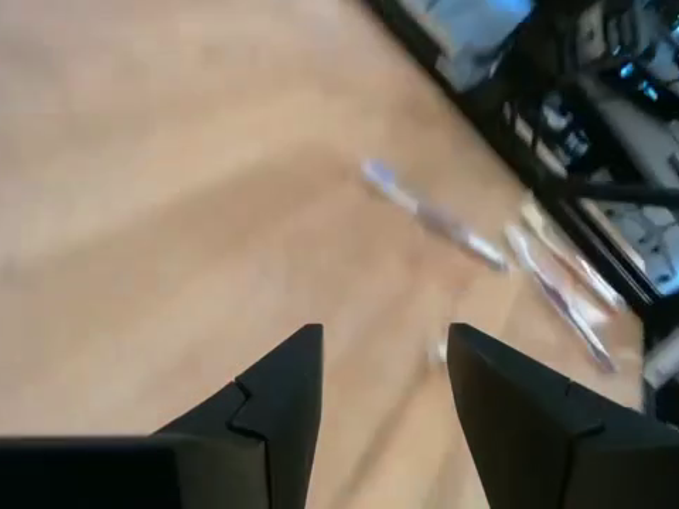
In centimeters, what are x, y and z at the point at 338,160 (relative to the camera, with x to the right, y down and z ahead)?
(-0.1, -8.1, 39.6)

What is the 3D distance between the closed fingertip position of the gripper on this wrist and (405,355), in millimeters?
220

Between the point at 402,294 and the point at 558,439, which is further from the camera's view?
the point at 402,294

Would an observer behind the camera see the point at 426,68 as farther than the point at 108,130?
Yes

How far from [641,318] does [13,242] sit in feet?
2.22

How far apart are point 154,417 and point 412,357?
0.18 metres

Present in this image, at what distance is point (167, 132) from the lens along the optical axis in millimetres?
303

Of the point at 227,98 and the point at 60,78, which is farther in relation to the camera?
the point at 227,98

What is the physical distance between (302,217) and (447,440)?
0.600 ft

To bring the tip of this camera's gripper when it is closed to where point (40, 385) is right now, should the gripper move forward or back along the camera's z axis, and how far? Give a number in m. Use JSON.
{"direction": "forward", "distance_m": 0.082}

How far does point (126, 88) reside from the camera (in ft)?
0.99

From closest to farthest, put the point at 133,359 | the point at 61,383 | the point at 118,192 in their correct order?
the point at 61,383 → the point at 133,359 → the point at 118,192

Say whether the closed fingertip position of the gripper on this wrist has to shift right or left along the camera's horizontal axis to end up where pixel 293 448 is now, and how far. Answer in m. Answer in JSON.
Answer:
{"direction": "left", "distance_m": 0.018}

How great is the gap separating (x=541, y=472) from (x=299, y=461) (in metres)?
0.04

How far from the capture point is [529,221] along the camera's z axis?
0.54 metres

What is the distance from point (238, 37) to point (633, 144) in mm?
737

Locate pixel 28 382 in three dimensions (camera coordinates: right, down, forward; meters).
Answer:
(-0.129, 0.053, 0.189)

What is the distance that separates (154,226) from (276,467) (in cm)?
22.4

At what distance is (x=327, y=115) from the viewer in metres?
0.42

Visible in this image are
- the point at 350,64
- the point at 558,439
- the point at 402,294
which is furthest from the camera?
the point at 350,64

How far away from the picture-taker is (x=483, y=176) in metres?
0.55

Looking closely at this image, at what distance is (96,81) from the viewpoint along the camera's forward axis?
292 millimetres

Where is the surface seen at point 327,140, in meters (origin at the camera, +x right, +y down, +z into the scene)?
(-0.010, -0.099, 0.402)

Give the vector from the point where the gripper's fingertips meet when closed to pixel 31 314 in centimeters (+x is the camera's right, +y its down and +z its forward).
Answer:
(-14.7, 0.7, 9.3)

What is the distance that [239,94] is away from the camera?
36.6 centimetres

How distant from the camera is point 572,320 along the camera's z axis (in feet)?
1.58

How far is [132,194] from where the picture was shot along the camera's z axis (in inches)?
10.40
